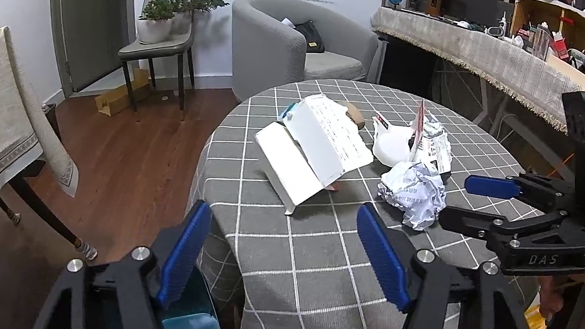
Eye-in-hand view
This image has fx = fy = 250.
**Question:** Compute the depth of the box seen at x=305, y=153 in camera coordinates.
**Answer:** 20.6 cm

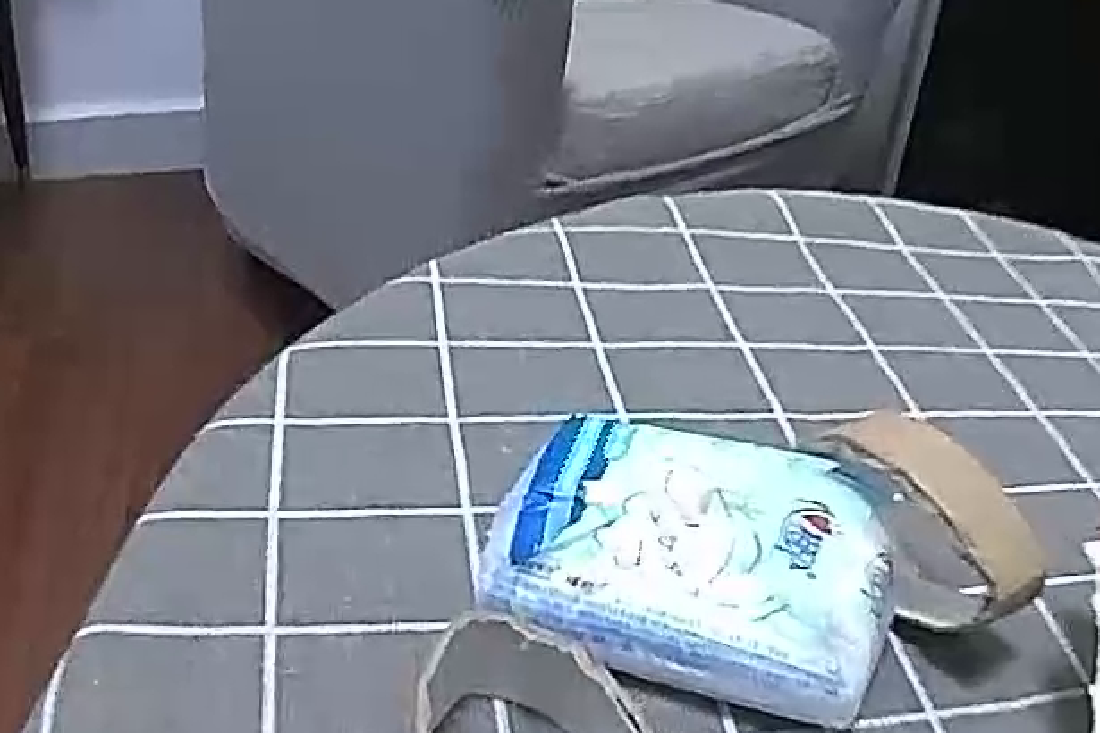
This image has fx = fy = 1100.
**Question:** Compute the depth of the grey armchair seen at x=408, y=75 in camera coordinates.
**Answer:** 85.4 cm

